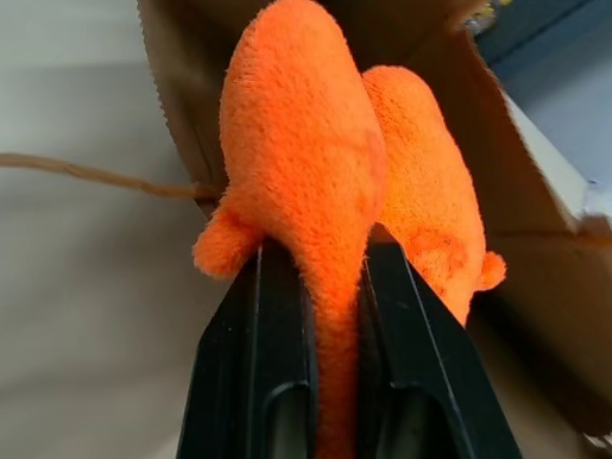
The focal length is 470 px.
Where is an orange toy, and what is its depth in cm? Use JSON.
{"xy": [429, 213], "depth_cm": 10.6}
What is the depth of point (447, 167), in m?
0.113
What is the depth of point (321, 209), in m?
0.071
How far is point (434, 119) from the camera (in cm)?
11.7
